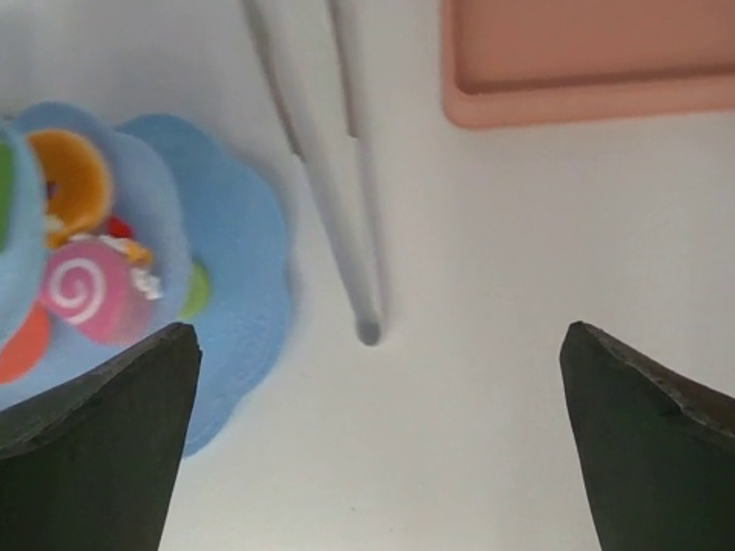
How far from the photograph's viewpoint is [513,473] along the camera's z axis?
43.8 centimetres

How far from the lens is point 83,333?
1.186 ft

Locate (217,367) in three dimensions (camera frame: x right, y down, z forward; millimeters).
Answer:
(-108, 66, 483)

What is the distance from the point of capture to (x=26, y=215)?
0.988 ft

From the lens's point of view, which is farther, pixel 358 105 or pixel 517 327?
pixel 358 105

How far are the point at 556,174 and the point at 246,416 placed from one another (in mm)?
277

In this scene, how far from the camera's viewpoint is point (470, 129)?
1.519 feet

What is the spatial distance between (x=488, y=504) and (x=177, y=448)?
0.35m

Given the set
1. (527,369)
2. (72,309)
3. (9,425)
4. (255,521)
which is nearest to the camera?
(9,425)

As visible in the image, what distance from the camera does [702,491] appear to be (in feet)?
0.27

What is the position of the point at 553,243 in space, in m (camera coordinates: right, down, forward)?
(0.126, -0.022, 0.445)

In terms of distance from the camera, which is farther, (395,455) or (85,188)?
(395,455)

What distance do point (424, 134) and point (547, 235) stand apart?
0.11m

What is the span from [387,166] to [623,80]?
0.558 ft

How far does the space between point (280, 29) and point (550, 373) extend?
1.051 feet

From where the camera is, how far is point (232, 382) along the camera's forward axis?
1.568 feet

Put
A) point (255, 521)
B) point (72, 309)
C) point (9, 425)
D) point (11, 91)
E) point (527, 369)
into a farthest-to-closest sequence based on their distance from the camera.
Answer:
point (11, 91)
point (255, 521)
point (527, 369)
point (72, 309)
point (9, 425)

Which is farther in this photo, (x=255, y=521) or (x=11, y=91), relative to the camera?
(x=11, y=91)

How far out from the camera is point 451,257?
45.9 centimetres

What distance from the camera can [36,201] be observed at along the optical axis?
0.30 meters

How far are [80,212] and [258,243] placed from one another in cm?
13.4

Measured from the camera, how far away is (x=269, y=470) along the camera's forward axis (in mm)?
472

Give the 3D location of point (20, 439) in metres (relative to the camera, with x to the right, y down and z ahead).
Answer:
(-0.043, 0.020, 0.084)
